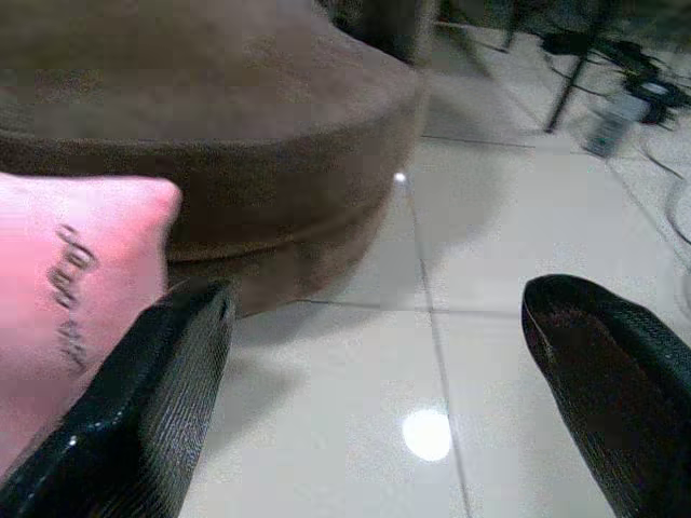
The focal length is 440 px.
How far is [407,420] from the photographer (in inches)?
23.55

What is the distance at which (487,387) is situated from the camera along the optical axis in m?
0.647

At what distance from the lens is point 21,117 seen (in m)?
0.360

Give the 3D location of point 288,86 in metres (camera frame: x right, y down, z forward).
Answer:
(-0.052, -0.162, 0.424)

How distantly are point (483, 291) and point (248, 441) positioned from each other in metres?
0.470

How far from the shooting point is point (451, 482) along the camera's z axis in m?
0.548

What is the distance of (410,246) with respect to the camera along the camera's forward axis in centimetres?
84.3

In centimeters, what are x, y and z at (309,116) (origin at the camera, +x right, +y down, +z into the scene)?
(-3.3, -13.5, 42.8)

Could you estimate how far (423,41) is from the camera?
20.89 inches

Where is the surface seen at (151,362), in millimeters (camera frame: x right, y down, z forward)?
(-28, 16, 63)

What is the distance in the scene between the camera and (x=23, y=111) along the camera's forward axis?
14.16 inches

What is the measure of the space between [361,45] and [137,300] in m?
0.379

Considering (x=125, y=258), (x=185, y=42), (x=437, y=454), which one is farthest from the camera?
(x=437, y=454)

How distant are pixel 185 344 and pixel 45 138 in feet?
1.258

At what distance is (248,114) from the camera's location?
1.321 ft

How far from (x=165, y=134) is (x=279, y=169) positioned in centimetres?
10.9

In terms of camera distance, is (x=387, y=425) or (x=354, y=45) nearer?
(x=354, y=45)

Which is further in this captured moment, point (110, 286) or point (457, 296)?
point (457, 296)

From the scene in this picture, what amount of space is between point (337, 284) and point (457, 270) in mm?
231

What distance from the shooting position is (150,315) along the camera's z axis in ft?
0.241

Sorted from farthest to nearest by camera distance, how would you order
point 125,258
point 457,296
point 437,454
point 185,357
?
point 457,296
point 437,454
point 125,258
point 185,357

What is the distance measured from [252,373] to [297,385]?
0.066m

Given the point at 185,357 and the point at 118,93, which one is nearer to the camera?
the point at 185,357
